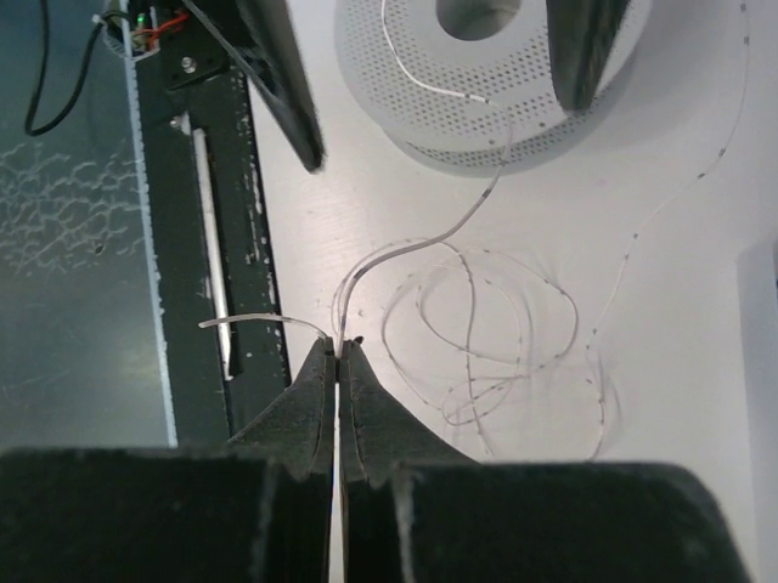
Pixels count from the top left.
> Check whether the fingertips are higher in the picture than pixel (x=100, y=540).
yes
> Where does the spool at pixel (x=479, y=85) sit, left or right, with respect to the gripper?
right
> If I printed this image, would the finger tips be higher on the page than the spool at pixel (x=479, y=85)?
no
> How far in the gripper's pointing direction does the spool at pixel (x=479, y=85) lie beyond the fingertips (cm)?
22.5 cm
